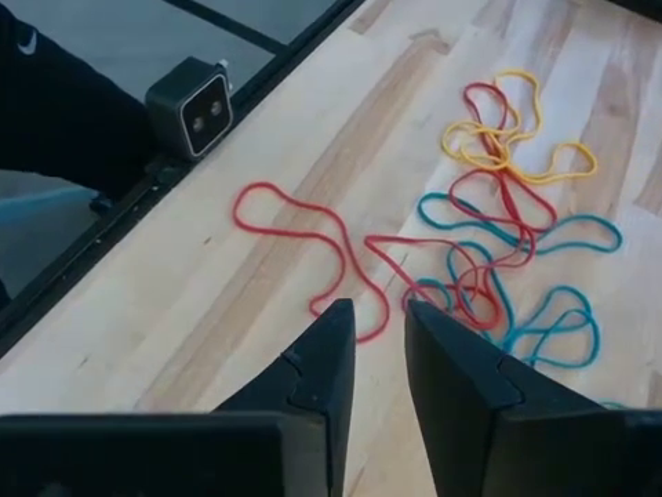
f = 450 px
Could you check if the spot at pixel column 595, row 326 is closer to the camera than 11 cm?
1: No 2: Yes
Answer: 1
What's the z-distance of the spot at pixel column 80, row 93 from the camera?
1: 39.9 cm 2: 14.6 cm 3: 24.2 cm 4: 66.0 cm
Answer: 4
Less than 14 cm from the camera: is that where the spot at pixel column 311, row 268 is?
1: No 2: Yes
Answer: 1
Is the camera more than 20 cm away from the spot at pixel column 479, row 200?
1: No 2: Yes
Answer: 2
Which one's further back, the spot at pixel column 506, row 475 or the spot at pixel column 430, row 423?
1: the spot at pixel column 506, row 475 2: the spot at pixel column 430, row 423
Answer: 2
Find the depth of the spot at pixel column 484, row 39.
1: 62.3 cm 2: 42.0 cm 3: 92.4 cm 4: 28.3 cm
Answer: 2
